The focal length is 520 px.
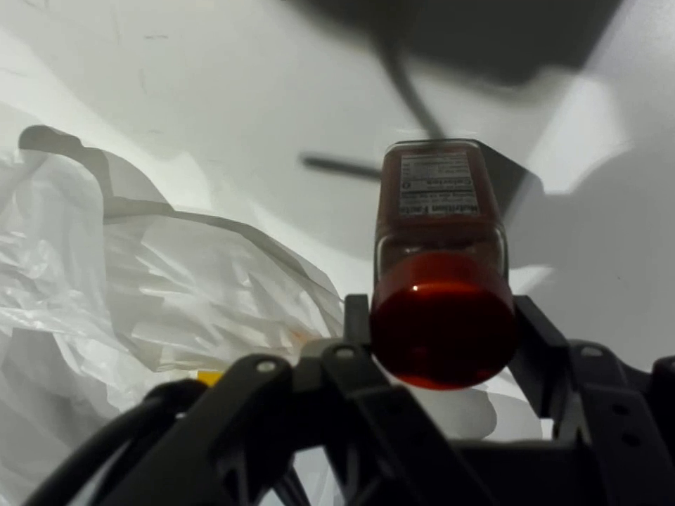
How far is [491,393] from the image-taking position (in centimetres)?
31.6

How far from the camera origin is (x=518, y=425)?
1.068ft

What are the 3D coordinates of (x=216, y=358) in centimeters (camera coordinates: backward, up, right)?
(-25.8, -5.3, -6.0)

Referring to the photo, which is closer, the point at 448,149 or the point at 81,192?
the point at 448,149

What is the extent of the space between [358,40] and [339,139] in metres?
0.04

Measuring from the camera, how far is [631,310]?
0.865ft

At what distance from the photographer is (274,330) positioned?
10.58 inches

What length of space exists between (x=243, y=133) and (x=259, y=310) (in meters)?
0.09

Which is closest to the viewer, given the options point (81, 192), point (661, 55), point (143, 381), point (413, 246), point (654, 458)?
point (654, 458)

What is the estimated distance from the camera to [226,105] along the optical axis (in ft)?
0.80

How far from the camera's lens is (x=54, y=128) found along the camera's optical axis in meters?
0.27

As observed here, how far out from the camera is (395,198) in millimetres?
177

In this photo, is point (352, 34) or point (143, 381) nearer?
point (352, 34)

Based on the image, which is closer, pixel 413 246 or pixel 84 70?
pixel 413 246

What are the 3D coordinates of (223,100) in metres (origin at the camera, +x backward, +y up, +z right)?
(-0.243, 0.072, -0.054)

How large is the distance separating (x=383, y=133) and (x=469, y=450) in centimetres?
16.8

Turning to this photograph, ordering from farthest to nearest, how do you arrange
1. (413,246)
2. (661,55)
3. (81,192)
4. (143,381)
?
(143,381), (81,192), (661,55), (413,246)

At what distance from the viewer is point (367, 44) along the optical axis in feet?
0.70

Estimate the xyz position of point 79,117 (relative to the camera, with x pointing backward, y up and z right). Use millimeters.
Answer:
(-266, 69, -132)

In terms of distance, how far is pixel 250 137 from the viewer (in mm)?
251

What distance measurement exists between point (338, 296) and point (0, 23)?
21.3cm

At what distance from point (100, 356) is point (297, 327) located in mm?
150

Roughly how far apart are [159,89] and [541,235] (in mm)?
197
